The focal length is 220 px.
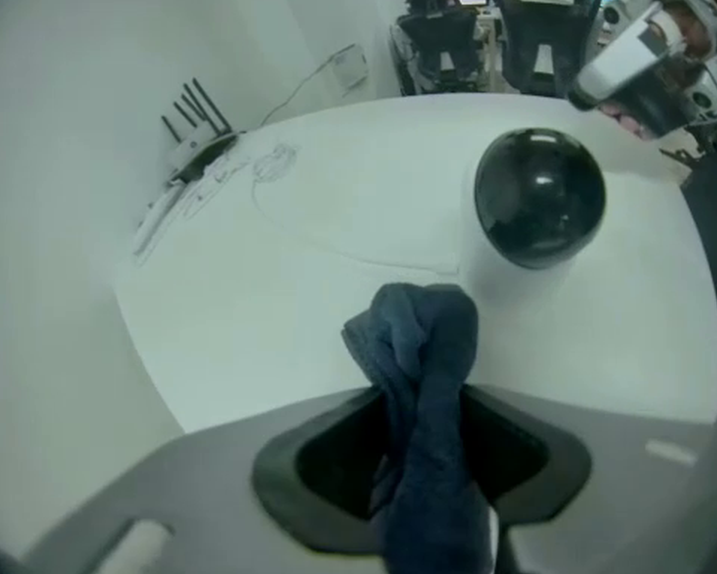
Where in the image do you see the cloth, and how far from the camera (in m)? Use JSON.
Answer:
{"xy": [423, 344], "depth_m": 0.095}

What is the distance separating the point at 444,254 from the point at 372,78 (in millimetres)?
1495

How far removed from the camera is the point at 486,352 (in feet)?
0.437

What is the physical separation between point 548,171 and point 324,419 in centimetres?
12.3

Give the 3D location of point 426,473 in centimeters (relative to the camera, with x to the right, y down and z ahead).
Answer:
(2.3, 7.6, 7.3)

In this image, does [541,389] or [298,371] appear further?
[298,371]

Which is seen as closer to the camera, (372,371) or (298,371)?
(372,371)

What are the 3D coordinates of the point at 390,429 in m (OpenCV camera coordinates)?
(0.012, 0.064, 0.091)

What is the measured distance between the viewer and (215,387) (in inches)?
8.53

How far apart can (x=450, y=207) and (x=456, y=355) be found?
0.157m

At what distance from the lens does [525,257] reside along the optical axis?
0.085 meters

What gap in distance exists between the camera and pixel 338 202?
25.9 cm

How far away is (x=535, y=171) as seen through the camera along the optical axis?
63 millimetres

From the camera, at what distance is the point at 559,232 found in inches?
2.65

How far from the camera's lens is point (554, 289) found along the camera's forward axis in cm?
12.5

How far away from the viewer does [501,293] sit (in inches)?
5.56

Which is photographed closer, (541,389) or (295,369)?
(541,389)

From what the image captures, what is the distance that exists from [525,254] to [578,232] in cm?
2.6
